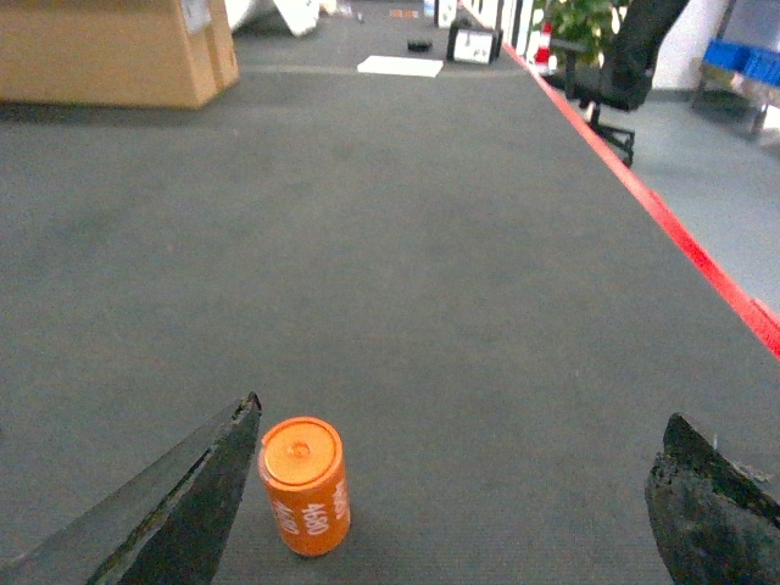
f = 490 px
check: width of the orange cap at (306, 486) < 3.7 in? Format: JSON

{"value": true}

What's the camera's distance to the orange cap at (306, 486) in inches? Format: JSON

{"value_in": 9.7}

